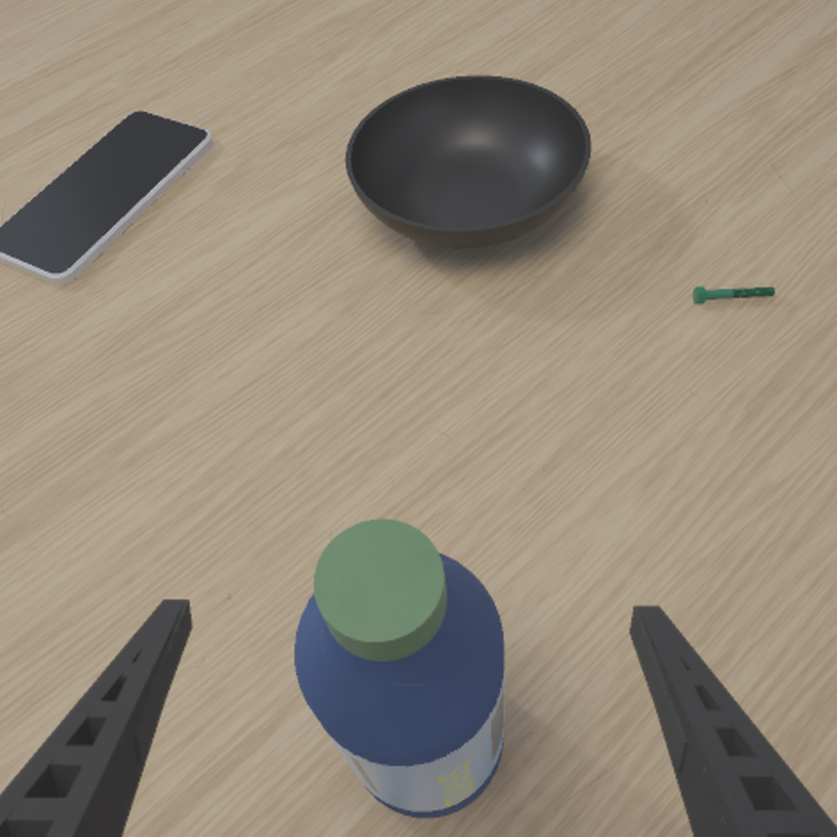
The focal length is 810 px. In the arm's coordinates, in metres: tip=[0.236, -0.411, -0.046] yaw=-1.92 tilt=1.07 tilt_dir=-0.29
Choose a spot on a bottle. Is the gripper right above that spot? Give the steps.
Bottle: at (405, 667)
Going straight down, the gripper lands at: (429, 693)
Offset right in the picture ≈ -0.005 m
Offset up in the picture ≈ 0.004 m
Picture right, in the arm's axes = (cos(yaw), sin(yaw)) = (cos(-1.92), sin(-1.92)) = (-0.342, -0.940)
Picture up, in the arm's axes = (-sin(yaw), cos(yaw)) = (0.940, -0.342)
Move = offset right × picture right + offset up × picture up = -0.005 × (-0.342, -0.940) + 0.004 × (0.940, -0.342) = (0.005, 0.003) m
Target = tip + move = (0.236, -0.411) + (0.005, 0.003) = (0.241, -0.408) m
Distance to move = √(0.005² + 0.003²) = 0.006 m
Lined up (within 0.02 m)? 0.006 < 0.02, so yes
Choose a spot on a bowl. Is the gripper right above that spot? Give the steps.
Bowl: at (469, 160)
Going straight down, the gripper lands at: (429, 693)
Offset right in the picture ≈ 0.017 m
Offset up in the picture ≈ 0.342 m
Picture right, in the arm's axes = (cos(yaw), sin(yaw)) = (cos(-1.92), sin(-1.92)) = (-0.342, -0.940)
Picture up, in the arm's axes = (-sin(yaw), cos(yaw)) = (0.940, -0.342)
Move = offset right × picture right + offset up × picture up = 0.017 × (-0.342, -0.940) + 0.342 × (0.940, -0.342) = (0.316, -0.133) m
Target = tip + move = (0.236, -0.411) + (0.316, -0.133) = (0.552, -0.544) m
Distance to move = √(0.316² + (-0.133)²) = 0.343 m
Lined up (within 0.02 m)? 0.343 ≥ 0.02, so no
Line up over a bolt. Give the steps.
Bolt: at (731, 293)
Going straight down, the gripper lands at: (429, 693)
Offset right in the picture ≈ 0.143 m
Offset up in the picture ≈ 0.223 m
Picture right, in the arm's axes = (cos(yaw), sin(yaw)) = (cos(-1.92), sin(-1.92)) = (-0.342, -0.940)
Picture up, in the arm's axes = (-sin(yaw), cos(yaw)) = (0.940, -0.342)
Move = offset right × picture right + offset up × picture up = 0.143 × (-0.342, -0.940) + 0.223 × (0.940, -0.342) = (0.161, -0.211) m
Target = tip + move = (0.236, -0.411) + (0.161, -0.211) = (0.397, -0.622) m
Distance to move = √(0.161² + (-0.211)²) = 0.265 m
Lined up before the move (within 0.02 m)? 0.265 ≥ 0.02, so no
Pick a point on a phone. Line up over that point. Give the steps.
Phone: at (98, 197)
Going straight down, the gripper lands at: (429, 693)
Offset right in the picture ≈ -0.208 m
Offset up in the picture ≈ 0.328 m
Picture right, in the arm's axes = (cos(yaw), sin(yaw)) = (cos(-1.92), sin(-1.92)) = (-0.342, -0.940)
Picture up, in the arm's axes = (-sin(yaw), cos(yaw)) = (0.940, -0.342)
Move = offset right × picture right + offset up × picture up = -0.208 × (-0.342, -0.940) + 0.328 × (0.940, -0.342) = (0.379, 0.083) m
Target = tip + move = (0.236, -0.411) + (0.379, 0.083) = (0.615, -0.328) m
Distance to move = √(0.379² + 0.083²) = 0.388 m
Lined up before the move (within 0.02 m)? 0.388 ≥ 0.02, so no
